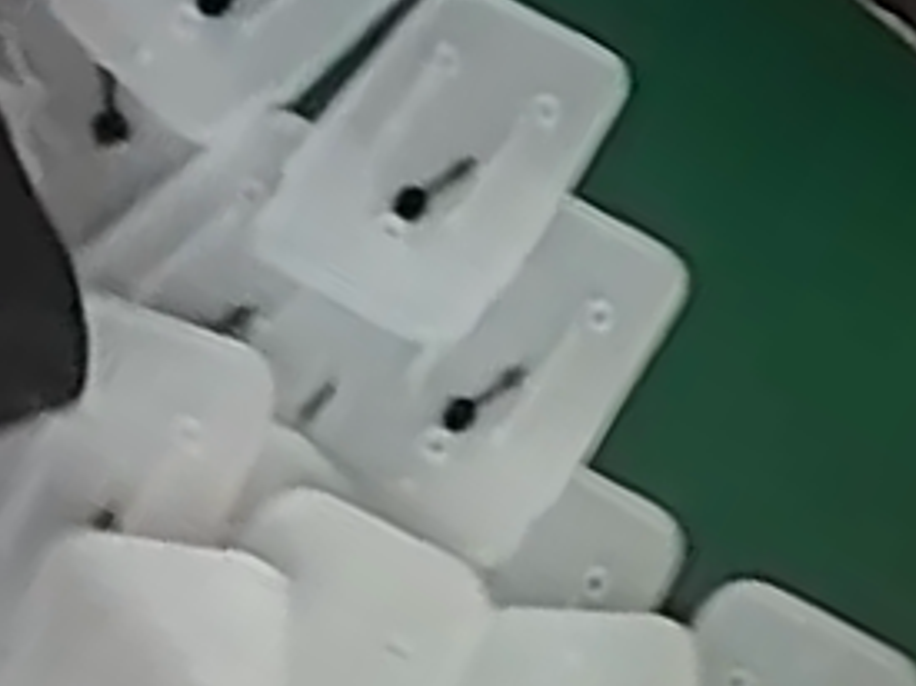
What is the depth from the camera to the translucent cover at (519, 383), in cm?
36.0
